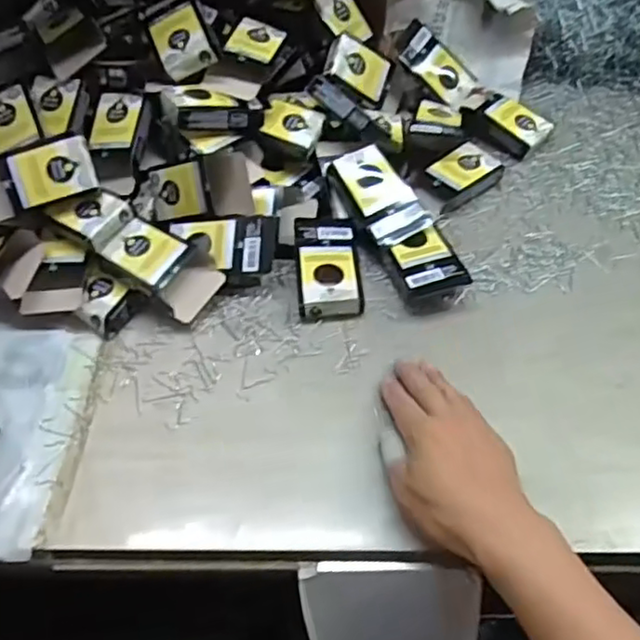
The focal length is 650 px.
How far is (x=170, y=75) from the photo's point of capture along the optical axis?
61.2 cm

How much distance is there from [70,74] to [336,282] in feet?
1.046

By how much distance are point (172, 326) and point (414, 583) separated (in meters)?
0.284

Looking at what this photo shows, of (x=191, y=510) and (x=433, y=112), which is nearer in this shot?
(x=191, y=510)

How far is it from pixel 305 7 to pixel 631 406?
20.06 inches

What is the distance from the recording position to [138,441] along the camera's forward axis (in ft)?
1.596

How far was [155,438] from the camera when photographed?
19.16 inches

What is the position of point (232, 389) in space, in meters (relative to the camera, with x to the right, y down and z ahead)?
(-0.069, 0.055, 0.514)

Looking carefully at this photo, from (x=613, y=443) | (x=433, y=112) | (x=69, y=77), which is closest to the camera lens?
(x=613, y=443)

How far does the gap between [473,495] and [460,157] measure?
1.239ft

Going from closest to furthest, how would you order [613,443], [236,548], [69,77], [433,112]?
[236,548], [613,443], [69,77], [433,112]

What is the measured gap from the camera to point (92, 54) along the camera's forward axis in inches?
24.09

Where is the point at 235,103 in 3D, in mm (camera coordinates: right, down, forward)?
(-79, -204, 613)

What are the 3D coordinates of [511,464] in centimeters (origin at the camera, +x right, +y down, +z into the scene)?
(12.5, 9.5, 42.6)

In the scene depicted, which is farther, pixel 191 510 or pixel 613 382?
pixel 613 382

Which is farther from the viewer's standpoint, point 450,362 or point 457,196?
point 457,196

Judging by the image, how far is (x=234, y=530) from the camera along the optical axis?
0.440m

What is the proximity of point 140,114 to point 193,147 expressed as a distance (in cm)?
5.8

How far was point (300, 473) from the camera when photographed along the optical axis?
462 mm

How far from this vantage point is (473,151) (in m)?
0.657

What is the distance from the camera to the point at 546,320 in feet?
1.793

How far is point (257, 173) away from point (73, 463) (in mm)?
308

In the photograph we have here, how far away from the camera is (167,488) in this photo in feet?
1.514
